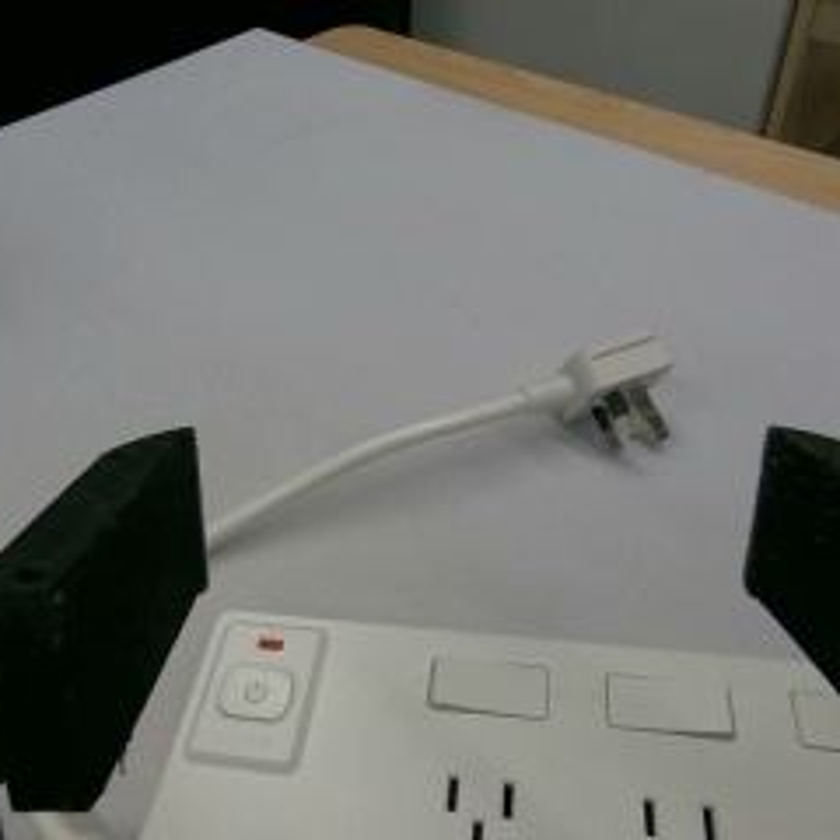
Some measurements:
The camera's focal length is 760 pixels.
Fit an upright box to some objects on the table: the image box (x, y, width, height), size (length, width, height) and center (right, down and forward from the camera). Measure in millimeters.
1. white power plug: [560, 332, 112, 120], [35, 22, 35], [69, -8, 271] mm

